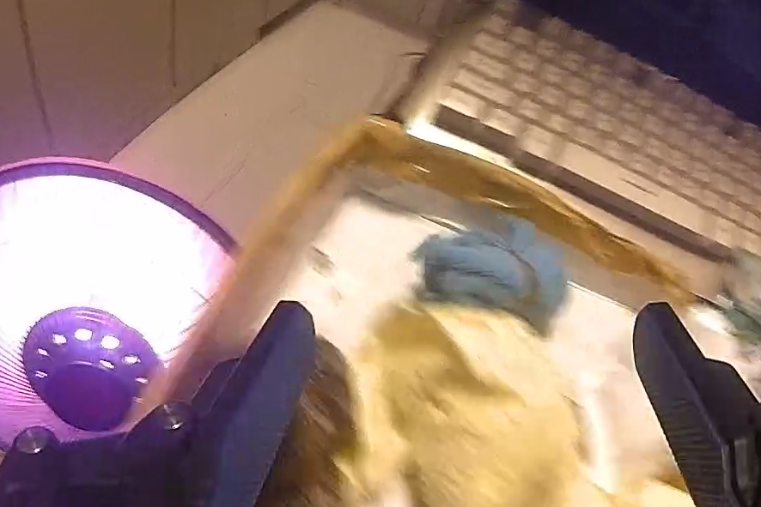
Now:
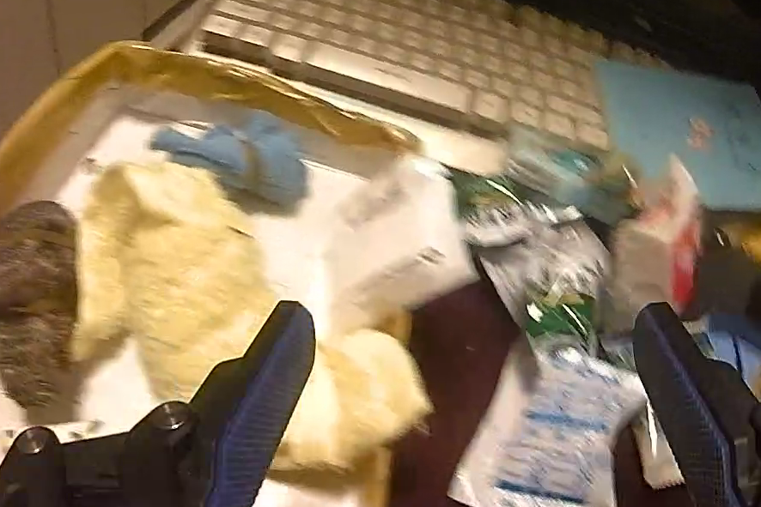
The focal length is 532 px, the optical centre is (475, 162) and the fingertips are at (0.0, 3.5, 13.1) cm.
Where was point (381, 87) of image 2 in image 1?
[630, 201]
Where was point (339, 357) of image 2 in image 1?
out of view
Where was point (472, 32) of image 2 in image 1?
[704, 145]
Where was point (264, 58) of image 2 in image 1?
[508, 149]
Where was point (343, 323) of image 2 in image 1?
[630, 473]
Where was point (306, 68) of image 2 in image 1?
[556, 168]
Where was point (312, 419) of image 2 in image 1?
out of view
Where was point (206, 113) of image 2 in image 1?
[458, 213]
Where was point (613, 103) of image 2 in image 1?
out of view
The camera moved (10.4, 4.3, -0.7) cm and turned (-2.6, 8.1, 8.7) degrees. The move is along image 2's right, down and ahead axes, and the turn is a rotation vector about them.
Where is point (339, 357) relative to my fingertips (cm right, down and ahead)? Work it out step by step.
Match in image 1: out of view, so can't triangulate
Depth: about 18.0 cm
Right of the camera: about -4.9 cm
Down from the camera: about 7.1 cm
Offset = (right, down, depth) - fingertips = (-4.9, 7.1, 18.0) - (0.0, 3.5, 13.1) = (-4.9, 3.6, 4.9) cm
If I closed now, would that point be between the fingertips? no
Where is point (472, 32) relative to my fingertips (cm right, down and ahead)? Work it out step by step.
Match in image 1: (704, 145)
Lens distortion: too large to triangulate
Depth: about 36.4 cm
Right of the camera: about -0.2 cm
Down from the camera: about -9.1 cm
Offset = (right, down, depth) - fingertips = (-0.2, -9.1, 36.4) - (0.0, 3.5, 13.1) = (-0.2, -12.6, 23.3) cm
If I closed now, would that point be between the fingertips? no
